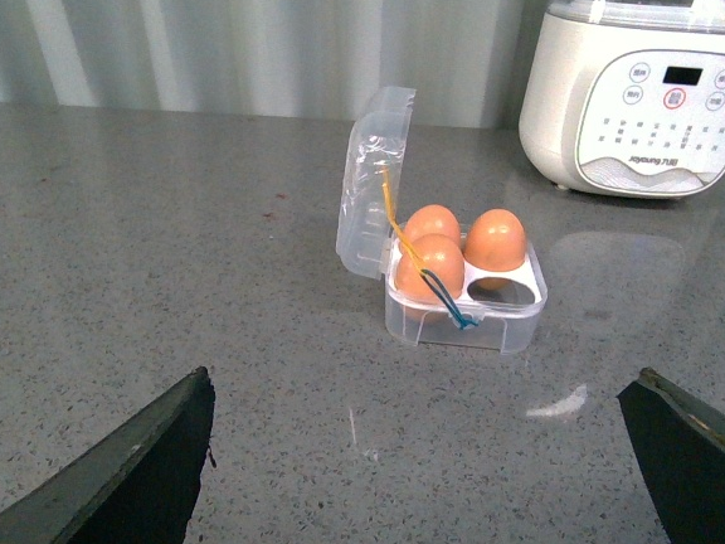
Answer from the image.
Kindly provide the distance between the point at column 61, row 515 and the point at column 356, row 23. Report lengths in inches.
28.9 in.

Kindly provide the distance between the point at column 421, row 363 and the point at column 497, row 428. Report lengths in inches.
2.4 in.

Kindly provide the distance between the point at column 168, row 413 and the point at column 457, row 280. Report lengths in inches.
9.3 in.

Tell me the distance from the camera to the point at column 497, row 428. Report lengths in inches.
10.1 in.

